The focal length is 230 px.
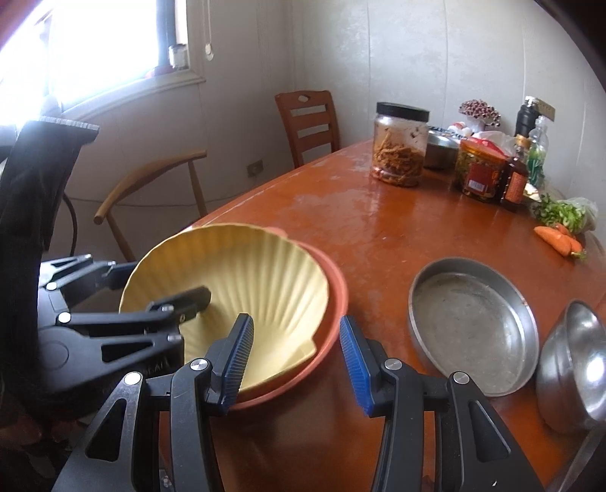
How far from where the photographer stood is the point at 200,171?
3.066 feet

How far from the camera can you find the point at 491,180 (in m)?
0.297

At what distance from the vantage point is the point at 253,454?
101mm

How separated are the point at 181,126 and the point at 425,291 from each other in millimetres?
992

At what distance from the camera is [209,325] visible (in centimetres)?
15.9

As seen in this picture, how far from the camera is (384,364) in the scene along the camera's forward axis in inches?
2.89

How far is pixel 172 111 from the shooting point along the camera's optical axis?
0.681 metres

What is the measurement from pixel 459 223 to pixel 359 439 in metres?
0.300

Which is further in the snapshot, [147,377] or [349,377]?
[349,377]

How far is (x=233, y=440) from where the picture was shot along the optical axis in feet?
0.352

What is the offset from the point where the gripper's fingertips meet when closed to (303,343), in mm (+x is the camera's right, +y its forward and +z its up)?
(2, 9, -16)

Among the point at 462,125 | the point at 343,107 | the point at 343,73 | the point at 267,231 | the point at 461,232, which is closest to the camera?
the point at 267,231

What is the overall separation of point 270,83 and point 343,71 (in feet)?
1.305

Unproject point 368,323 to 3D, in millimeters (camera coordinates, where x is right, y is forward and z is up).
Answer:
(54, 171, -50)

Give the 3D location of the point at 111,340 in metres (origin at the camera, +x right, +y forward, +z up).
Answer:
(-0.083, 0.074, -0.036)

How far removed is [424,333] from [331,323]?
7.9 cm

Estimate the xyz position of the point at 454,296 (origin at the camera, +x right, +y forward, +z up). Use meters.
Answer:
(0.143, 0.179, -0.035)

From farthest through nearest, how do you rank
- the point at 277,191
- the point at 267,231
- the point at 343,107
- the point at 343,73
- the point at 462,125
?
the point at 343,107, the point at 343,73, the point at 462,125, the point at 277,191, the point at 267,231

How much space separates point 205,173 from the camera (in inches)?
37.77

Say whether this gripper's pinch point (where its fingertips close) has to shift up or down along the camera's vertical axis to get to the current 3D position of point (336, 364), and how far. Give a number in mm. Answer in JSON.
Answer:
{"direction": "down", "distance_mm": 36}

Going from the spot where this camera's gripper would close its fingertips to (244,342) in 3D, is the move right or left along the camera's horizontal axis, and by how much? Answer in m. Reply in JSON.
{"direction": "left", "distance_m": 0.025}

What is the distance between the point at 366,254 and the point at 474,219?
21.4cm

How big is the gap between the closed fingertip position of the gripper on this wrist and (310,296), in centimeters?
3.6

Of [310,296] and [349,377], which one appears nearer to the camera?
[349,377]

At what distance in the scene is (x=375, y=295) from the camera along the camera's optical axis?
0.191 meters

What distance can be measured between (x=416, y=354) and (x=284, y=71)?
1.464 m

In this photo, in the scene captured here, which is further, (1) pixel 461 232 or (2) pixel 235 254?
(1) pixel 461 232
